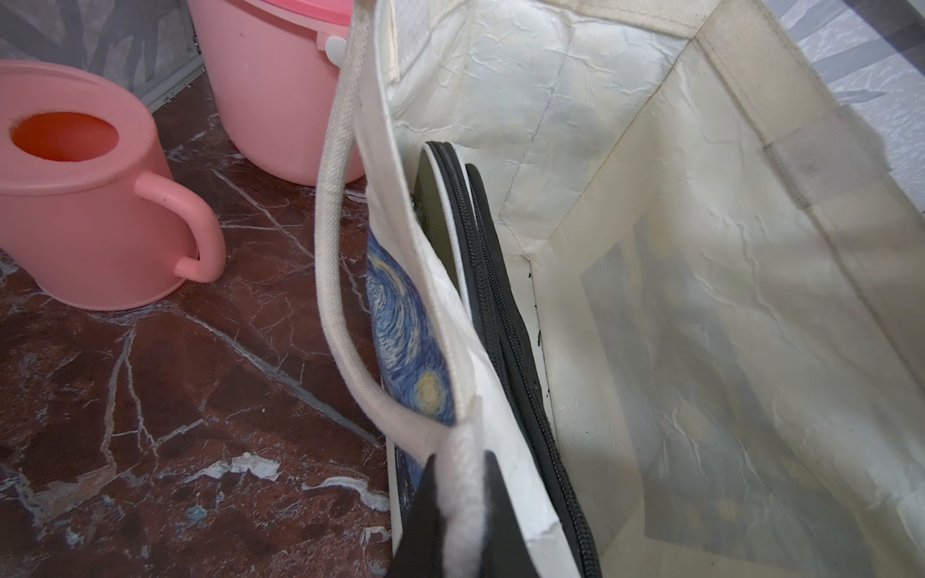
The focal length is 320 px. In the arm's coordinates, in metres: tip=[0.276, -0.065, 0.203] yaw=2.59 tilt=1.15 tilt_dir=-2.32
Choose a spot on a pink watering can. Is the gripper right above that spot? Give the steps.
Pink watering can: pixel (111, 233)
Going straight down, the gripper lands at: (355, 512)
Offset right in the image ≈ -0.180 m
Offset up in the image ≈ 0.125 m
Image right, in the arm's axes = (cos(yaw), sin(yaw)) = (cos(2.59), sin(2.59)) = (-0.852, 0.524)
Image up, in the arm's axes = (-sin(yaw), cos(yaw)) = (-0.524, -0.852)
Move = offset right · image right + offset up · image up = -0.180 · (-0.852, 0.524) + 0.125 · (-0.524, -0.852) = (0.088, -0.201) m
New position = tip + move = (0.276, -0.065) + (0.088, -0.201) = (0.364, -0.266) m
Distance to move = √(0.088² + (-0.201)²) = 0.219 m
Lined up (within 0.02 m)? 0.219 ≥ 0.02, so no
